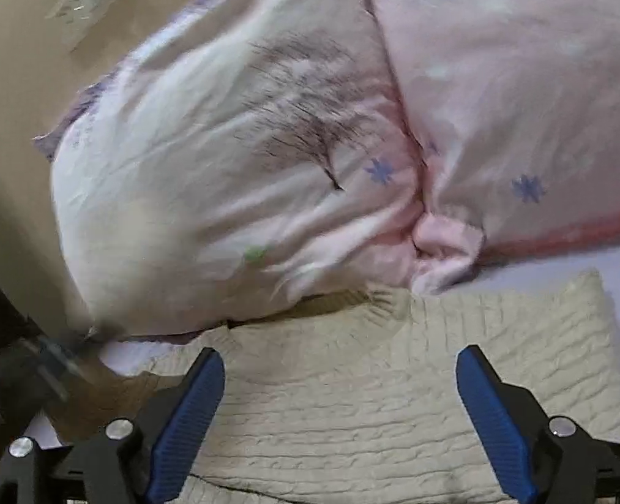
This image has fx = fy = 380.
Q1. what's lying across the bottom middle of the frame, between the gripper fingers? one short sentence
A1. It's a cream cable-knit sweater.

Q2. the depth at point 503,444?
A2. 73 mm.

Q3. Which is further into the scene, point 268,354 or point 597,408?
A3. Point 268,354.

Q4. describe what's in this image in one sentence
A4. A wrist camera view of a gripper with two fingers over a cream knit garment, with pale pink and white pillows with printed designs behind it.

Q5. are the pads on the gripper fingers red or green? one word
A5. Blue

